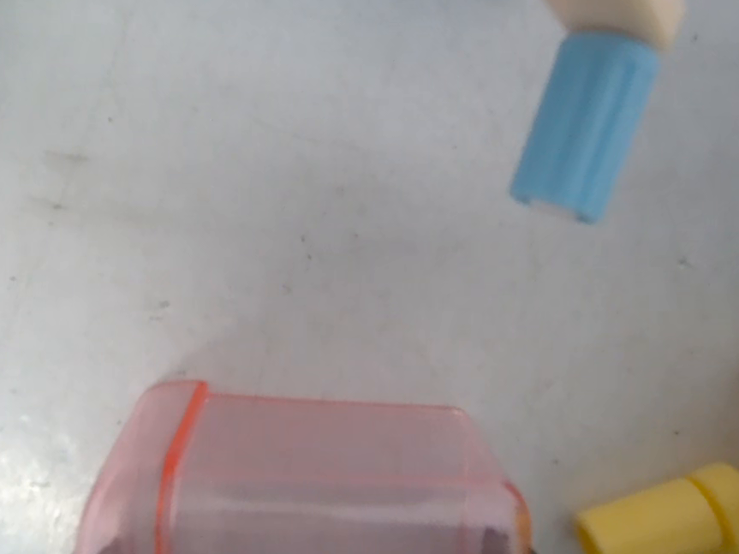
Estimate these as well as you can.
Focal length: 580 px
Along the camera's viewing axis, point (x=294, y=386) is 9.8cm out.
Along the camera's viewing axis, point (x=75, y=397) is 9.2cm out.
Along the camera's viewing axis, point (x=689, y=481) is 10.5cm out.
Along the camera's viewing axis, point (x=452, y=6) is 9.4cm out.
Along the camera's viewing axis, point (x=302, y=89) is 9.2cm out.
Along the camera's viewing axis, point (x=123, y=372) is 9.3cm out.
